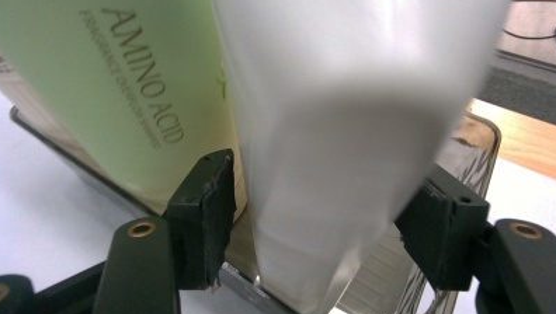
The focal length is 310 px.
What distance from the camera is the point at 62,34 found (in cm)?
8.3

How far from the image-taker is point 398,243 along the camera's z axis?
0.21 meters

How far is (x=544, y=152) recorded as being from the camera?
0.912ft

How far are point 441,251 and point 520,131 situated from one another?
0.982 feet

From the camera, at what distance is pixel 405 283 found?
0.652 feet

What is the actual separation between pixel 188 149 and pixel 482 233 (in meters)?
0.11

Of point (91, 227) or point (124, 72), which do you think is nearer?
point (124, 72)

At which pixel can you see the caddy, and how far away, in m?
(472, 147), 0.196 m

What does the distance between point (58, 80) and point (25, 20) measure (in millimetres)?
20

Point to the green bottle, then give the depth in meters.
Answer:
[121,77], 0.097 meters

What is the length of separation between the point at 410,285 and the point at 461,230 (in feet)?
0.47

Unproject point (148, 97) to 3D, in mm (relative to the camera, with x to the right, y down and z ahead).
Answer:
(-45, -21, 106)

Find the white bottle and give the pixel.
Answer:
(337, 147)

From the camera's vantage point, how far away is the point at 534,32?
1.40m

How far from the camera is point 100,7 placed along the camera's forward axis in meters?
0.08

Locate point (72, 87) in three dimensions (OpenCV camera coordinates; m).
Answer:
(-0.066, -0.022, 0.098)

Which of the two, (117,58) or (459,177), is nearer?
(117,58)

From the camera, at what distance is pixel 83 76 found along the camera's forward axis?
3.70 inches

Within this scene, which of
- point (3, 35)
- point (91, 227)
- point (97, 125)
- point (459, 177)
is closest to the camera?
point (3, 35)

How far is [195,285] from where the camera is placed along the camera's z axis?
0.07 m
